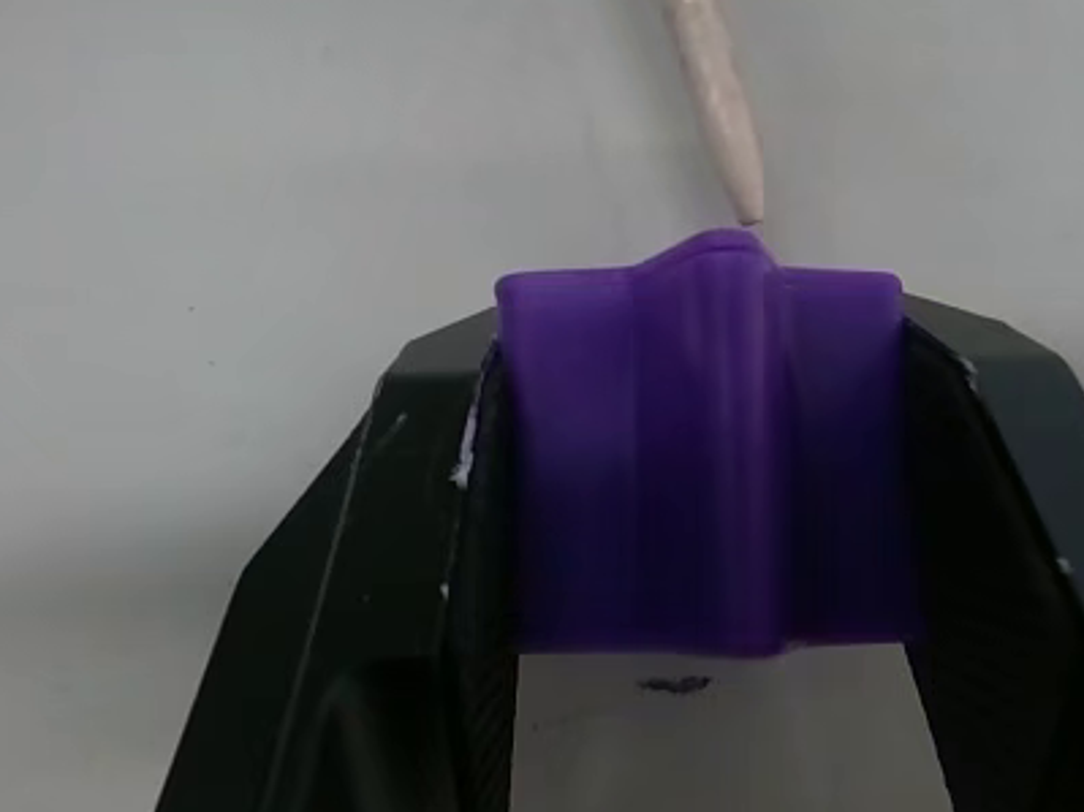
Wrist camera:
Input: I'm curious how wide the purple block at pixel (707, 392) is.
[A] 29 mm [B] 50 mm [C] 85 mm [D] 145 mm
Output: A
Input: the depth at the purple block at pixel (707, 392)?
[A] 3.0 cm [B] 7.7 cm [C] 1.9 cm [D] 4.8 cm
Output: B
